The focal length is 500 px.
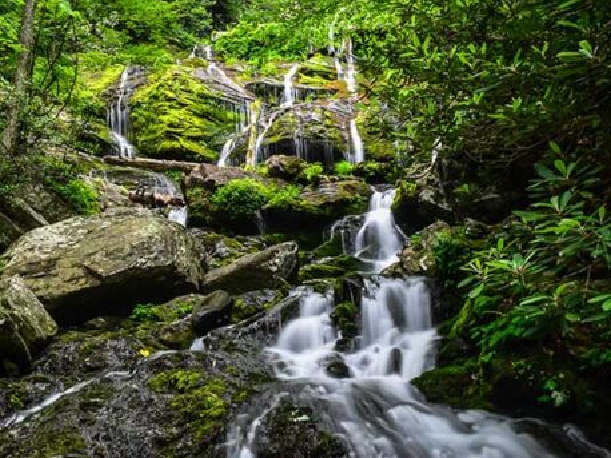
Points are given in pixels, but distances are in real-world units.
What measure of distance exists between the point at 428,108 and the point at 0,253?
782cm

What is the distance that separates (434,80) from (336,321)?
4747 millimetres

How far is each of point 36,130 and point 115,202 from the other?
337 cm

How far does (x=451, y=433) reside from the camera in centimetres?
499

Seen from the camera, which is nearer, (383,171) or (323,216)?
(323,216)

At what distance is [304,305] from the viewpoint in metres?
7.82

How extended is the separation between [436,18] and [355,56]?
4.70 ft

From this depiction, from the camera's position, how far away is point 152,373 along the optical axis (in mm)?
5671

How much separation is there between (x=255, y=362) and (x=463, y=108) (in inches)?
165

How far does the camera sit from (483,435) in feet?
15.9

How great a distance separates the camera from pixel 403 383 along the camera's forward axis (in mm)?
6158

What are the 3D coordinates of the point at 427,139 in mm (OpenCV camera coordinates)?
(949, -702, 3960)

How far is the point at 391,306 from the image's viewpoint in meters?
7.62

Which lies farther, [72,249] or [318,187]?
[318,187]

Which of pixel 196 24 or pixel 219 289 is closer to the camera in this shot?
pixel 219 289

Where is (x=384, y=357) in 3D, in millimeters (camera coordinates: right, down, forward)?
(1039, 1690, 6751)

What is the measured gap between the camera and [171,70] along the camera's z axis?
2091 centimetres

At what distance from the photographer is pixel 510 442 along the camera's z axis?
472 cm

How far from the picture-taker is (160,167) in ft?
54.0

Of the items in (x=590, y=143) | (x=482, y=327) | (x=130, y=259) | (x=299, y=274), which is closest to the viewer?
(x=590, y=143)

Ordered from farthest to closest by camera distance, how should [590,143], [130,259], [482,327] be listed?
1. [130,259]
2. [482,327]
3. [590,143]

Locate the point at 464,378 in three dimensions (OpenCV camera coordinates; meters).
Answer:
(1.74, 1.64, 5.68)

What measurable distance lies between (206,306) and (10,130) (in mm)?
4867
